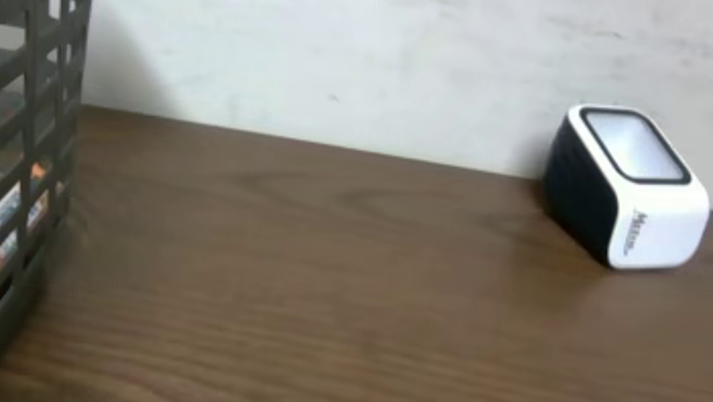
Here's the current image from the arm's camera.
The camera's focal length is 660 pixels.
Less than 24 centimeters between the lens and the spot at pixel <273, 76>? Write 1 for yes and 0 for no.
0
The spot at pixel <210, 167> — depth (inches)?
21.0 inches
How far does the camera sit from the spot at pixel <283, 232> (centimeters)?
46.5 centimeters
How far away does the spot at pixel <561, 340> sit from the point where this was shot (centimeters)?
42.0 centimeters
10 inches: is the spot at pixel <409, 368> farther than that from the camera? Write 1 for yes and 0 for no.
1
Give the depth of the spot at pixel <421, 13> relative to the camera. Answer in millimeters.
574 millimeters
